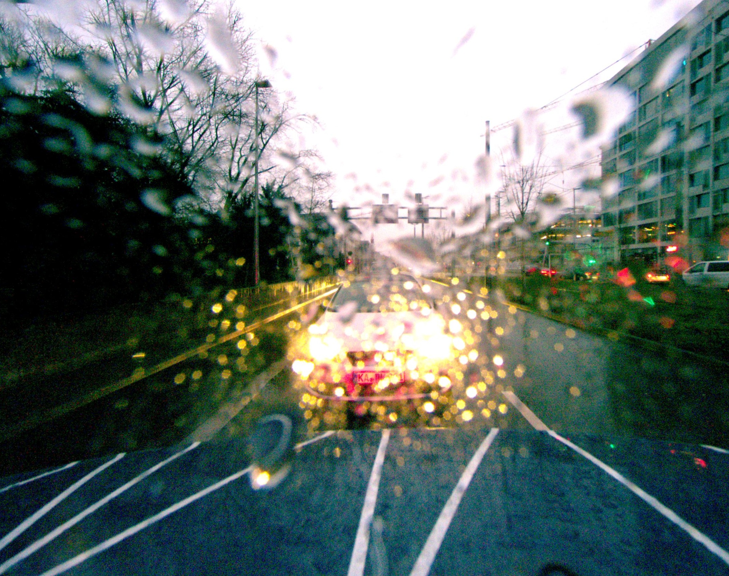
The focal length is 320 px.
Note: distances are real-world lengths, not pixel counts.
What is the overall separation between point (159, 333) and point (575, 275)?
3160 centimetres

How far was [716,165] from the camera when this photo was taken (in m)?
32.8

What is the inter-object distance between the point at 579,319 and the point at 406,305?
18.8ft

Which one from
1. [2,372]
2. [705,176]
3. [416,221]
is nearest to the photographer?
[2,372]

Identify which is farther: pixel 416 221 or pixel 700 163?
pixel 700 163

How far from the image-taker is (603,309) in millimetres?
10133

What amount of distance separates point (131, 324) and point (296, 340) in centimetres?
311

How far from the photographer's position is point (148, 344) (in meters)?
6.52

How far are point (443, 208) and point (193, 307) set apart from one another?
24.2 meters

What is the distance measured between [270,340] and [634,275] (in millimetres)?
28610

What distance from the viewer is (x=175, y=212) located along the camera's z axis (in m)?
10.5

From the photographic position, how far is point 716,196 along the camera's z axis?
33.0 m

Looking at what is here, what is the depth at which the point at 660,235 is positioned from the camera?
42.9 metres

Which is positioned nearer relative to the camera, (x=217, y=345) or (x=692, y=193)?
(x=217, y=345)

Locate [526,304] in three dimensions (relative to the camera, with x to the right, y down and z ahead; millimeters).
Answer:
(5790, 589, 10922)

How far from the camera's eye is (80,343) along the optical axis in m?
5.15

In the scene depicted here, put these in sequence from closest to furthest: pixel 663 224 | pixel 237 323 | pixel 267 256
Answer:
pixel 237 323
pixel 267 256
pixel 663 224

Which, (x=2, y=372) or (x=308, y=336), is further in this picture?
(x=308, y=336)

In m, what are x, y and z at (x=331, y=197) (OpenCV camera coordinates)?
(-3.09, -9.04, 31.42)

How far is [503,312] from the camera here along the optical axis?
1059 centimetres

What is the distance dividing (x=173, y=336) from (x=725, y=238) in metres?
51.4

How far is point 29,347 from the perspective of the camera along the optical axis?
4.49 m

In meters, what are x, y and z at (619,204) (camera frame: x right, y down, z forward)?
(44.13, -14.34, 50.72)
